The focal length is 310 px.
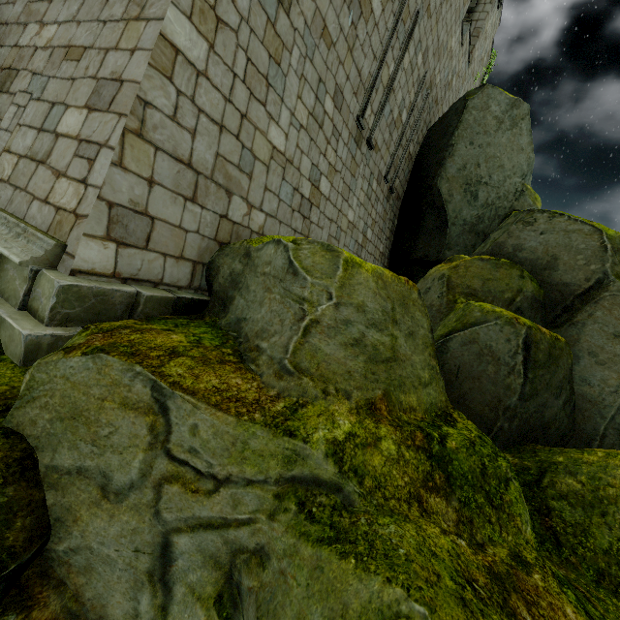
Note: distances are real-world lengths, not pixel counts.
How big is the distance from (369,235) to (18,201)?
885 cm

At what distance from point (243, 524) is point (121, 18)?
196 inches

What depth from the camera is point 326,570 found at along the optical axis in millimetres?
1248

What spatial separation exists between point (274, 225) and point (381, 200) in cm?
658

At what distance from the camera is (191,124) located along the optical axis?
3596 millimetres

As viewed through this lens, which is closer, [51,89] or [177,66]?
[177,66]

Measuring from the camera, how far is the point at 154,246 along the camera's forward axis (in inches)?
138

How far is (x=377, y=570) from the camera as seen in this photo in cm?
119

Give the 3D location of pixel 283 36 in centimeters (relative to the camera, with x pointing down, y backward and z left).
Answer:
(-412, -467, 40)

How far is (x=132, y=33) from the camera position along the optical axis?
3.28 metres

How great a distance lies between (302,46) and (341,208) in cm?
341

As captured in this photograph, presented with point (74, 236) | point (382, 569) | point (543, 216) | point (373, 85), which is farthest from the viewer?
point (373, 85)

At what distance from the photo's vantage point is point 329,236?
25.0ft

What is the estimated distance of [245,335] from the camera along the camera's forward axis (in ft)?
9.18

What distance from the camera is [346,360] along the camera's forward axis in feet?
7.30

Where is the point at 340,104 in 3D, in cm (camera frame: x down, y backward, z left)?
(-446, -671, -66)

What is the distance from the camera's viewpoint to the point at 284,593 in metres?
1.25

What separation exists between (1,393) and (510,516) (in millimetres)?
3323

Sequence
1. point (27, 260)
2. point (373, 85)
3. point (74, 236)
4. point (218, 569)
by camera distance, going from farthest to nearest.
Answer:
1. point (373, 85)
2. point (74, 236)
3. point (27, 260)
4. point (218, 569)

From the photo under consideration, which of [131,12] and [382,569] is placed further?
[131,12]

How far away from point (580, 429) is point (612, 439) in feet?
1.09

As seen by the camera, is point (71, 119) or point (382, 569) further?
point (71, 119)

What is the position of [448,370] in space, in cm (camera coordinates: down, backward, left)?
(64, -327, -145)
